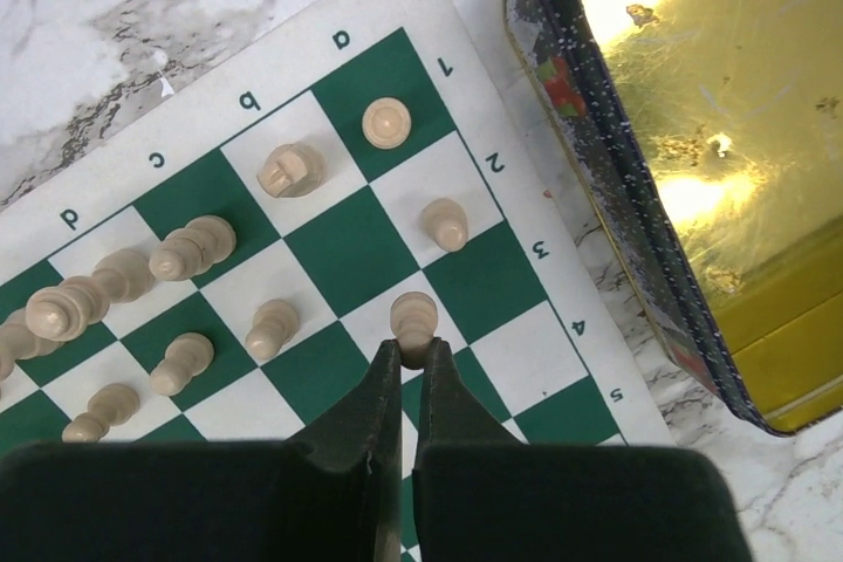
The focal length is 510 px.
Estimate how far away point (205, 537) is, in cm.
3.0
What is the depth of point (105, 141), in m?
0.170
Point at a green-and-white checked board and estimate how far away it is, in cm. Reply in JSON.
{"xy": [336, 251], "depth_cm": 18.7}
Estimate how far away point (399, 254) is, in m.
0.190
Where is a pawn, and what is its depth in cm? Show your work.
Position in the image: (187, 360)
Edge pixels: (154, 390), (206, 338)
Span in the image = √((206 − 154)² + (390 − 338)²) = 74 px
True span ≈ 2.6 cm
Distance from the camera = focal length × true span / span in the image = 510 × 2.6 / 74 = 17.9 cm
